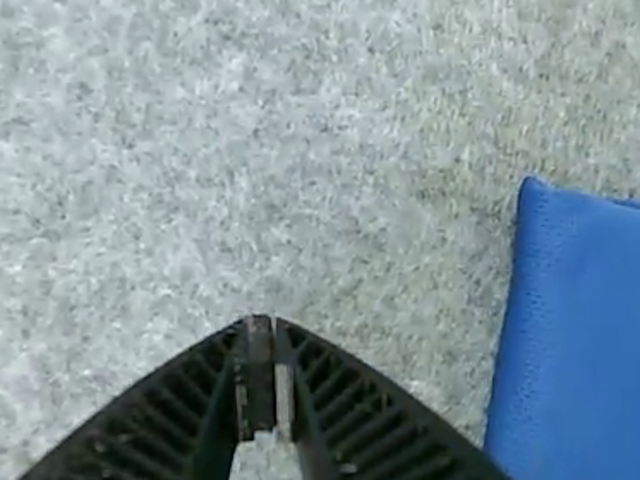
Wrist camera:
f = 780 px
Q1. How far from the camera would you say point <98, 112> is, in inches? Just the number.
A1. 5.6

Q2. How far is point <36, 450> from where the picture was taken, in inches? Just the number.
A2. 5.6

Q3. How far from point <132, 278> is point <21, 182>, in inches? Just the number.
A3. 1.0

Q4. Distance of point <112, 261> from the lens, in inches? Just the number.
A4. 5.7

